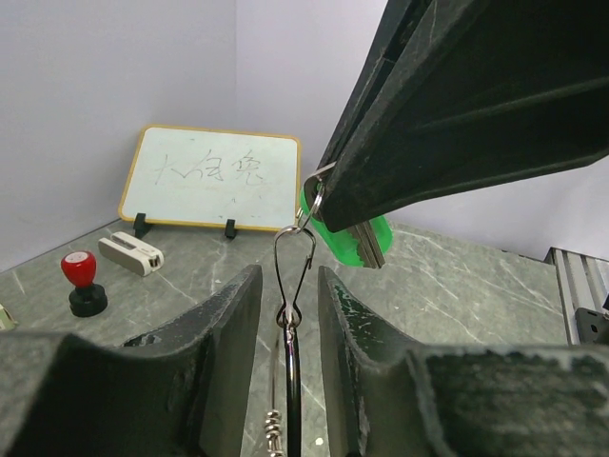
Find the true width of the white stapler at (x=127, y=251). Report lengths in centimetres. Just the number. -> 4.4
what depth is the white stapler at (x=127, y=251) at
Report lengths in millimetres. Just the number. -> 530
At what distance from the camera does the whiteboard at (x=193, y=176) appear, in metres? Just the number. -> 0.660
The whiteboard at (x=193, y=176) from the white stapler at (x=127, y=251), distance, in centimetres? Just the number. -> 19.0
